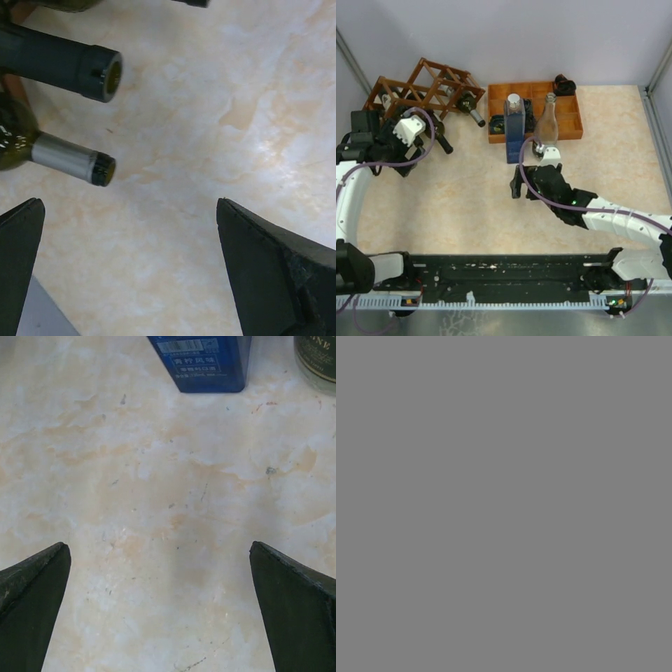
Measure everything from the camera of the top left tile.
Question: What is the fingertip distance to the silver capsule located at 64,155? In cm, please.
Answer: 12.5 cm

